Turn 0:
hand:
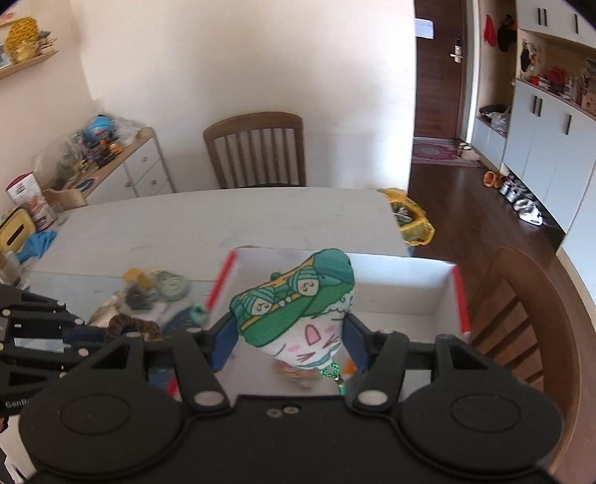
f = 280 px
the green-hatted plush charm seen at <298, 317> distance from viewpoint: 12.9 cm
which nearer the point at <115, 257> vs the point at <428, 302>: the point at <428, 302>
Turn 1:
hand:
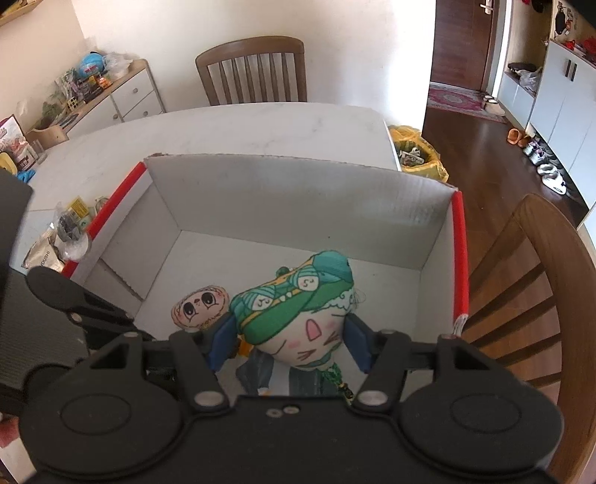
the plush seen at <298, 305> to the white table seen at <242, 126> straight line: 40.7 cm
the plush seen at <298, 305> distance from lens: 13.0 cm
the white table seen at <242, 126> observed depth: 44.1 cm
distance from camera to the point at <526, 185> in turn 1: 129.1 cm
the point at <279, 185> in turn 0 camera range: 129.1 cm
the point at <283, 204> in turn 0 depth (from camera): 59.7 cm
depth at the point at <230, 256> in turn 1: 28.3 cm
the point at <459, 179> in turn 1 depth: 136.4 cm
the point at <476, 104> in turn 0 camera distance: 201.6 cm
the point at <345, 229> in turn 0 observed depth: 51.7 cm
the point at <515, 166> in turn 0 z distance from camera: 163.2 cm
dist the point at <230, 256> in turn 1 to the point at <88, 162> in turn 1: 50.7 cm
